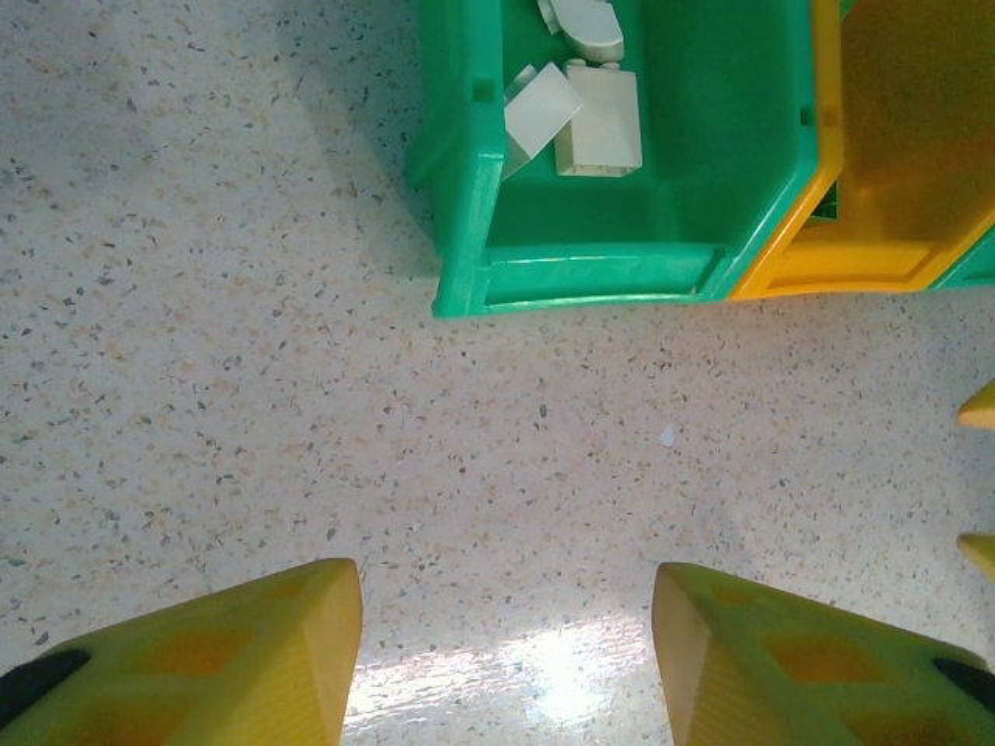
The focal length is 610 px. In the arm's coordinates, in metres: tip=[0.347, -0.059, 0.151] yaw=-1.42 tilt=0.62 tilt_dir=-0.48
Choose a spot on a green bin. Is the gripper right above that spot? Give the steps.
Green bin: at (622, 257)
Spot straight below the gripper: (358, 471)
Offset right in the picture ≈ 0.082 m
Offset up in the picture ≈ 0.076 m
Picture right, in the arm's axes = (cos(yaw), sin(yaw)) = (cos(-1.42), sin(-1.42)) = (0.150, -0.989)
Picture up, in the arm's axes = (-sin(yaw), cos(yaw)) = (0.989, 0.150)
Move = offset right × picture right + offset up × picture up = 0.082 × (0.150, -0.989) + 0.076 × (0.989, 0.150) = (0.087, -0.070) m
Target = tip + move = (0.347, -0.059) + (0.087, -0.070) = (0.434, -0.129) m
Length of the move = √(0.087² + (-0.070)²) = 0.112 m
Lined up (within 0.02 m)? 0.112 ≥ 0.02, so no
